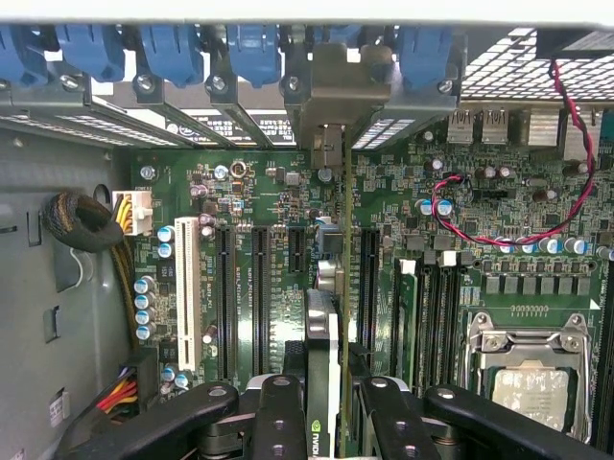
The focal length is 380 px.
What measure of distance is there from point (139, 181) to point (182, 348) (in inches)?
3.85

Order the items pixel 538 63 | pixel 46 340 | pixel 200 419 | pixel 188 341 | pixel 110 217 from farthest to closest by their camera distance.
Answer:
1. pixel 188 341
2. pixel 110 217
3. pixel 46 340
4. pixel 538 63
5. pixel 200 419

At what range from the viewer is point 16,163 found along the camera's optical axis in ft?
0.46

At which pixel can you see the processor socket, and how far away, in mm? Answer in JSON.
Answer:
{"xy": [528, 374], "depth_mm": 218}

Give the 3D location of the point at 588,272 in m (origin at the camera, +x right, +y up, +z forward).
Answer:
(0.163, -0.022, 0.216)

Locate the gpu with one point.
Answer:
[324, 316]

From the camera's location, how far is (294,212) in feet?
0.71

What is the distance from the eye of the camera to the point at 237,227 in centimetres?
21.6

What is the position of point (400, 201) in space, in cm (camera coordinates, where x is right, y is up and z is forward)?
(5.3, 1.9, 21.4)

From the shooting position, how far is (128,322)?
0.724 ft

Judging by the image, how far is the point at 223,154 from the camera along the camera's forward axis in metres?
0.21

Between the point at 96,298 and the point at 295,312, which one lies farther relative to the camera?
the point at 295,312

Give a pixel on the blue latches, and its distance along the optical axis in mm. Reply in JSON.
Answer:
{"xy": [254, 49], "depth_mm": 89}

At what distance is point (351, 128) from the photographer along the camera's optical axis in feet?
0.45

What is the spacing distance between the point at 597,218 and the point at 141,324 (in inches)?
10.58

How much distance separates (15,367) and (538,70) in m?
0.22

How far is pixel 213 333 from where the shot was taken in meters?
0.22

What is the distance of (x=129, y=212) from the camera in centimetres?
19.2

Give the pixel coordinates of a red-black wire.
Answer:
(508,241)

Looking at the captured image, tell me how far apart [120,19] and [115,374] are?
20.3 centimetres

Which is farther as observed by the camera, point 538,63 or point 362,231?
point 362,231

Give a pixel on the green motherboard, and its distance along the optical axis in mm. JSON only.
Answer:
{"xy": [239, 191], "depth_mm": 215}
